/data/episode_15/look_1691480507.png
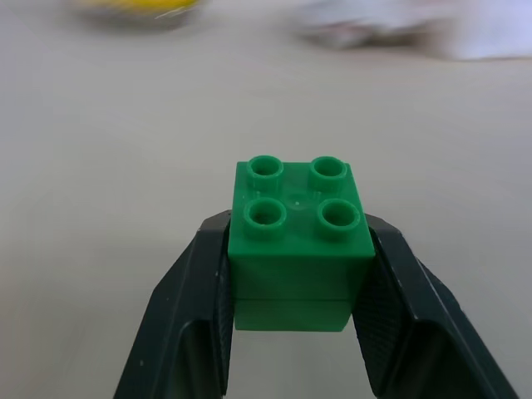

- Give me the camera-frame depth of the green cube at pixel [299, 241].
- 0.072m.
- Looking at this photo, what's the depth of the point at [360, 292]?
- 0.077m.
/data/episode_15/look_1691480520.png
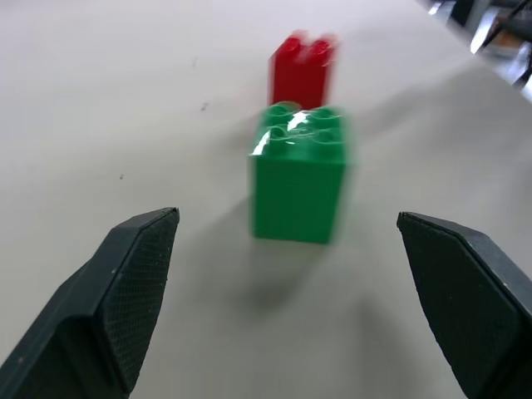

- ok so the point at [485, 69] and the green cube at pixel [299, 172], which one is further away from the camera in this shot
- The point at [485, 69].
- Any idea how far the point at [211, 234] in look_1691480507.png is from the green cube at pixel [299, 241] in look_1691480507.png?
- 0.020m.
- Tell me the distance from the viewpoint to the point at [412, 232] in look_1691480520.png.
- 0.095m.
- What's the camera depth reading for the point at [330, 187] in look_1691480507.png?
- 0.082m.
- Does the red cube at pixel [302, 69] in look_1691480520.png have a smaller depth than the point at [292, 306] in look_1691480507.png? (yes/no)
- No.
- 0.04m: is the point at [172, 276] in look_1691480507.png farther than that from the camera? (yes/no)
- Yes.
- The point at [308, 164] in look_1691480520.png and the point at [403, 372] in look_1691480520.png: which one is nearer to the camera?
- The point at [403, 372] in look_1691480520.png.
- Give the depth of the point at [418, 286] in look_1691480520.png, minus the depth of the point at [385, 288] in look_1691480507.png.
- 0.025m.
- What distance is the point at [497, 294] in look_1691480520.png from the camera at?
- 0.061m.
